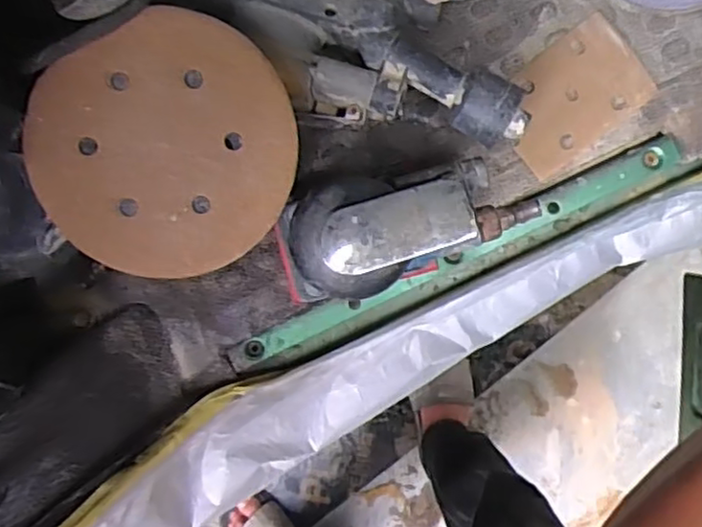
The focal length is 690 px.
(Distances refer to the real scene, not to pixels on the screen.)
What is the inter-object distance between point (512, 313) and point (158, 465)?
26.2 centimetres

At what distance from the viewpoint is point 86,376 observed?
1.375 ft

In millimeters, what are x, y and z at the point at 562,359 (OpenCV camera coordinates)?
(364, 165, 1188)

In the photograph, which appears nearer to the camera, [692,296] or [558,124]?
[558,124]

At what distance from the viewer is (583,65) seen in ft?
1.476

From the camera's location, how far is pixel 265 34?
1.315 feet

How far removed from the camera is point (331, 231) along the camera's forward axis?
1.192 ft

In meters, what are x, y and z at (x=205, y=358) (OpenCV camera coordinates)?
(-0.100, 0.065, 0.475)

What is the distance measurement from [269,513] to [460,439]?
13.10 inches

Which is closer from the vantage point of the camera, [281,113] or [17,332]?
[281,113]

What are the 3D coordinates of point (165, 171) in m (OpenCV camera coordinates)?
(-0.103, -0.051, 0.380)

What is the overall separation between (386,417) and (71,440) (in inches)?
31.72

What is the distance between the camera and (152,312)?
0.474 metres

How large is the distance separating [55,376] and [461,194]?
0.254m

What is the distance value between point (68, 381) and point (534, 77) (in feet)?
1.150

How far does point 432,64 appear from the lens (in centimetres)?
40.0

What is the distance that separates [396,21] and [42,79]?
201mm

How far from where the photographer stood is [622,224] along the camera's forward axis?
1.556 feet

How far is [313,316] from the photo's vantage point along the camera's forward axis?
46.6 cm

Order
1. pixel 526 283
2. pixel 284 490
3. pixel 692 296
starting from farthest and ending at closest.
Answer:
pixel 284 490
pixel 692 296
pixel 526 283

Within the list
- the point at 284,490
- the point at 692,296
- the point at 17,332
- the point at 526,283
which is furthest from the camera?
the point at 284,490

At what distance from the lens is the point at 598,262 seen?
501 millimetres

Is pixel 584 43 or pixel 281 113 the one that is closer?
pixel 281 113
